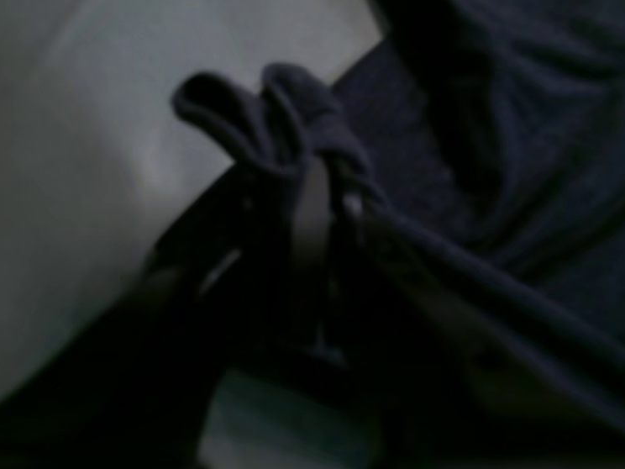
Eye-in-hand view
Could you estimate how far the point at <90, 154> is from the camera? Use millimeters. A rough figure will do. 186 mm
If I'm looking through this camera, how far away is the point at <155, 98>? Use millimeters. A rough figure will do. 195 mm
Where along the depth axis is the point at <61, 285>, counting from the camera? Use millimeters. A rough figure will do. 178 mm
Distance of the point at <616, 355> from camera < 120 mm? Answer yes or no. No
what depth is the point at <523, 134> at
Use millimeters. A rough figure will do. 221 mm
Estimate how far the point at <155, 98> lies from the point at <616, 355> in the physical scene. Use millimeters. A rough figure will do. 226 mm
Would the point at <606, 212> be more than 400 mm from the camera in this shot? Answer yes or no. No
